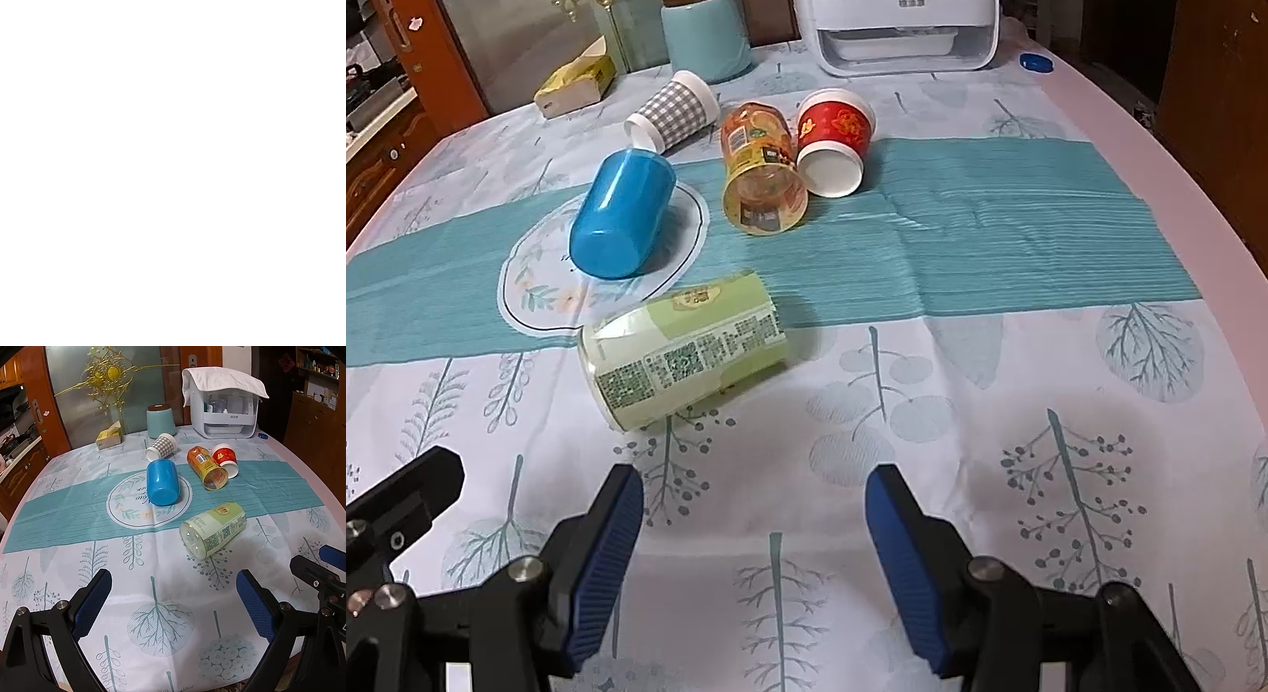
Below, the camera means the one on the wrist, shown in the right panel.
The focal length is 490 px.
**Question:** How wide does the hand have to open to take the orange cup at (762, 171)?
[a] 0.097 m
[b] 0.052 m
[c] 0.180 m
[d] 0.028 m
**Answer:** [b] 0.052 m

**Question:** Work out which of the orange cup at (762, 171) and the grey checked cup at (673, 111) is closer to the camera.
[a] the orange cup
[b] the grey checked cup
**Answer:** [a] the orange cup

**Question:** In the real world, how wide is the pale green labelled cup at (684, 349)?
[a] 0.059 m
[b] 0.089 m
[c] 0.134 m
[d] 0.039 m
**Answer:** [a] 0.059 m

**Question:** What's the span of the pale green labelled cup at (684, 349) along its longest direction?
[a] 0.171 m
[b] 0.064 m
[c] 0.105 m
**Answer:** [c] 0.105 m

